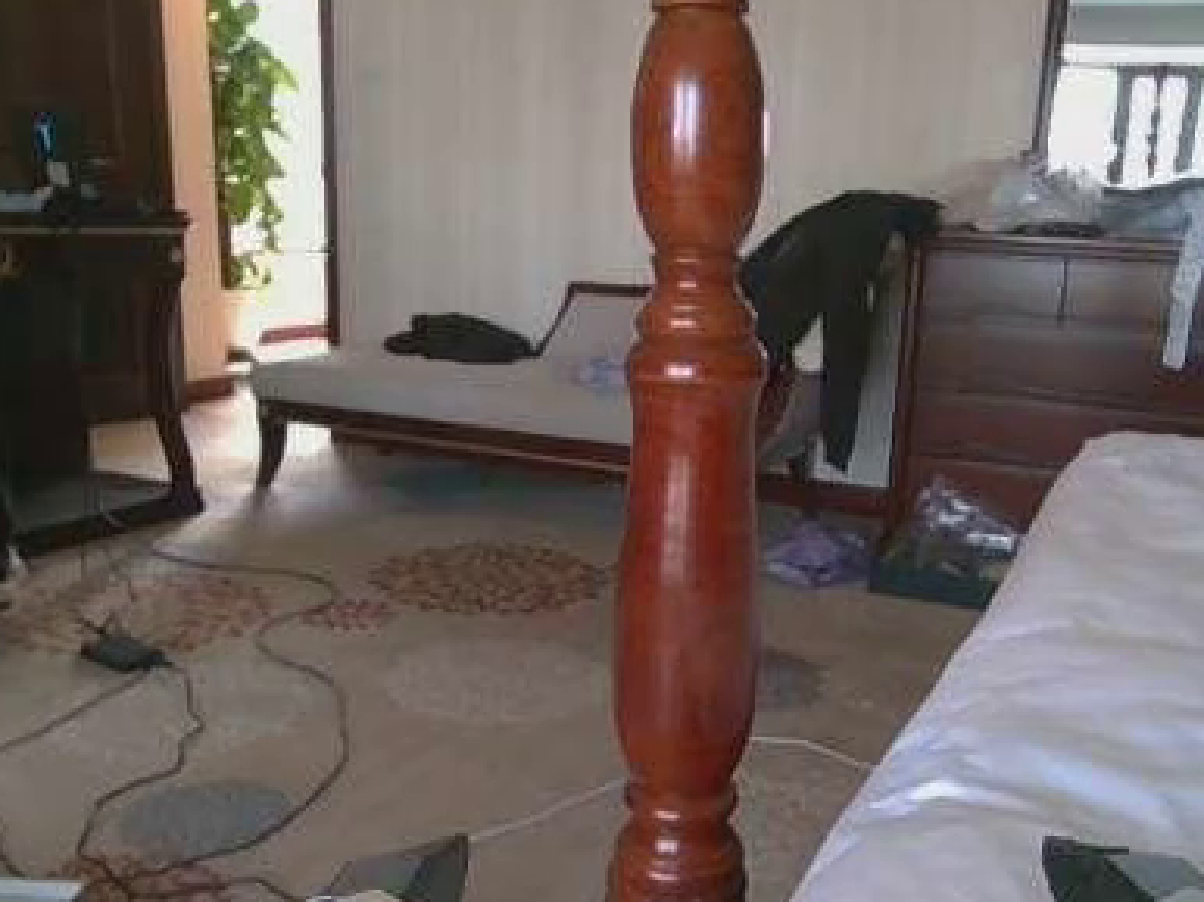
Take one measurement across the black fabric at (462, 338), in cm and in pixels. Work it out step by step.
Physical span ≈ 42.0 cm
Endpoints: (405, 331), (532, 347)
Span in pixels = √((532 - 405)² + (347 - 331)²) = 128 px
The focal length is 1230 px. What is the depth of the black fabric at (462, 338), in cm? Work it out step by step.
Distance = focal length × physical span / span in pixels = 1230 × 42.0 / 128 = 403.6 cm
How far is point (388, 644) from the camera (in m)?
2.539
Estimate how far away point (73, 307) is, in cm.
311.8
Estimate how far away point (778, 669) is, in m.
2.563
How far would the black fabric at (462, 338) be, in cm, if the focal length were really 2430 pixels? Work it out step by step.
Distance = focal length × physical span / span in pixels = 2430 × 42.0 / 128 = 797.3 cm
